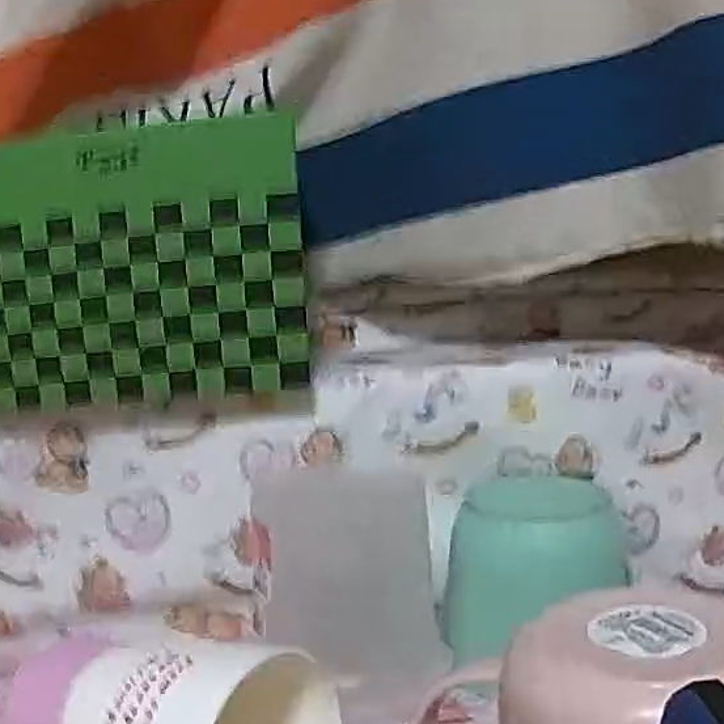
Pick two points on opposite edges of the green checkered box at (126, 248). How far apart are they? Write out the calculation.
Actual span: about 13.2 cm
Edge pixels: (116, 131), (141, 404)
Span in the image = sqrt((141 - 116)^2 + (404 - 131)^2) = 274 px
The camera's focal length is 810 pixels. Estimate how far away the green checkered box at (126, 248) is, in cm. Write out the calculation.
Depth = focal length * actual span / span in the image = 810 * 13.2 / 274 = 39.0 cm
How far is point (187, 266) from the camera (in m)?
0.367
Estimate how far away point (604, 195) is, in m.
0.404
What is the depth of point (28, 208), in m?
0.357
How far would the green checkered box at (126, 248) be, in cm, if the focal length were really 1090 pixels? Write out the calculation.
Depth = focal length * actual span / span in the image = 1090 * 13.2 / 274 = 52.5 cm
